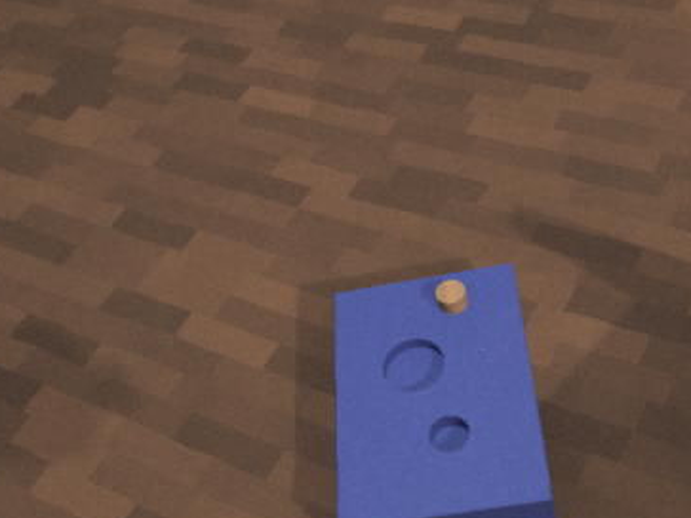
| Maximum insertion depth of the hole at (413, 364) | 0.005 m |
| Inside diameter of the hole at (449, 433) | 0.013 m |
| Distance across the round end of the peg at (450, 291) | 0.010 m |
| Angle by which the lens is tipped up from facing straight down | 43° |
